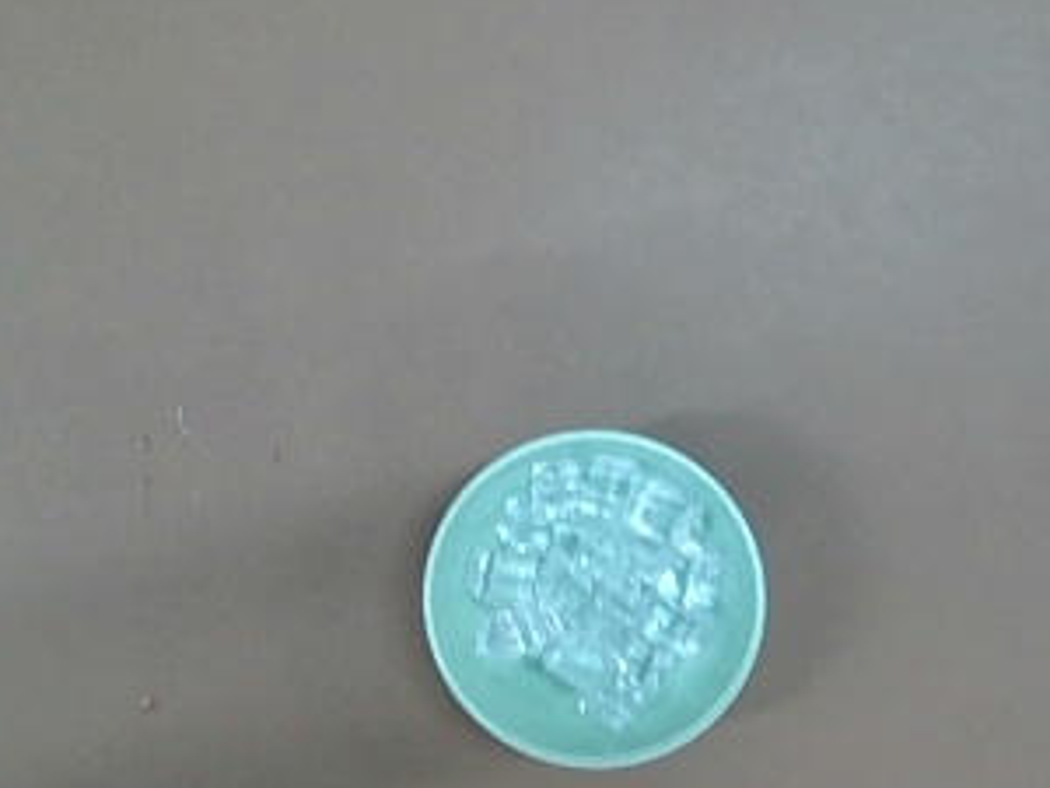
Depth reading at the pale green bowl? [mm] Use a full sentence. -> The distance from the camera to the pale green bowl comes out to 561 millimetres.
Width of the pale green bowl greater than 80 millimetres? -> yes
